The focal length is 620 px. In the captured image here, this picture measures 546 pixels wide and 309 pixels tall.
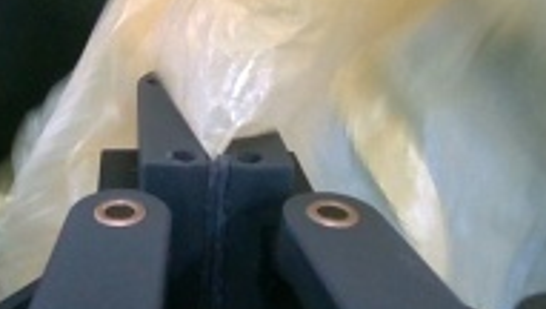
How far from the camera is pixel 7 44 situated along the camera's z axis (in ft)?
0.643

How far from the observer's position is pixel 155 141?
9.7cm

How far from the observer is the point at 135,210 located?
0.081 m

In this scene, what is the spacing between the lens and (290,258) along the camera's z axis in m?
0.081

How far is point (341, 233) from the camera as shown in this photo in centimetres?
8.1

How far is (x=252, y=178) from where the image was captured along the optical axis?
0.306ft

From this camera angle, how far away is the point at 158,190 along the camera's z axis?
9.0 centimetres
